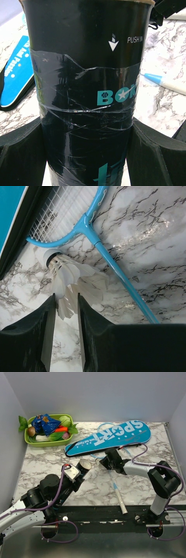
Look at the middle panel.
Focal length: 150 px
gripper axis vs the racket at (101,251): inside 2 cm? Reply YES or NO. NO.
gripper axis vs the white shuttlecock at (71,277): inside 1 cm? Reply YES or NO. NO.
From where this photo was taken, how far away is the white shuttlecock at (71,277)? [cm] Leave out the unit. 13.7
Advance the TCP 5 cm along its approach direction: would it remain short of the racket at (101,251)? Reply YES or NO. NO.
